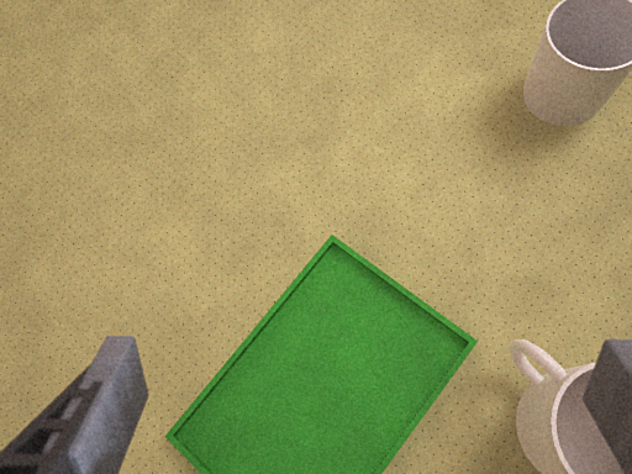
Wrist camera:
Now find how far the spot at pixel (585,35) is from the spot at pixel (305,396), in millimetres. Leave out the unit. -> 427
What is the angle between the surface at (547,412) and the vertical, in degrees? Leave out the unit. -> 2
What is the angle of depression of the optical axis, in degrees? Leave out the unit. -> 69
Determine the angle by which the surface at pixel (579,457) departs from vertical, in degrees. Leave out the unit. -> 90
